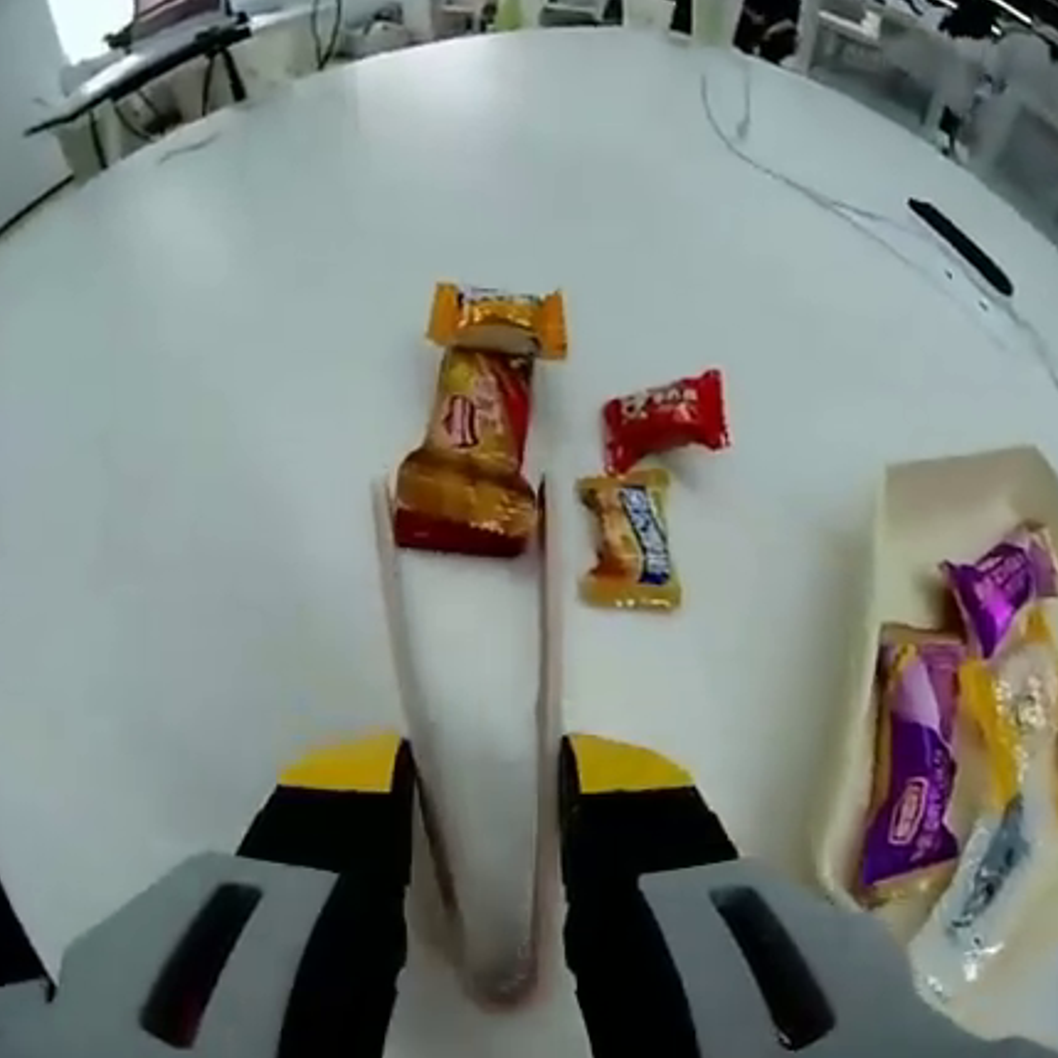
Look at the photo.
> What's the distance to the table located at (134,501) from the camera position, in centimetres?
19.4 centimetres
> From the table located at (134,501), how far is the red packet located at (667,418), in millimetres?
219 millimetres
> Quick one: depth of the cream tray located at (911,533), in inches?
5.4 inches
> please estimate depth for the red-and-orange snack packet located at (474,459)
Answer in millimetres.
148 millimetres
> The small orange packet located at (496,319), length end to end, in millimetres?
45 millimetres
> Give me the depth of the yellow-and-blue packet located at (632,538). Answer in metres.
0.155 metres
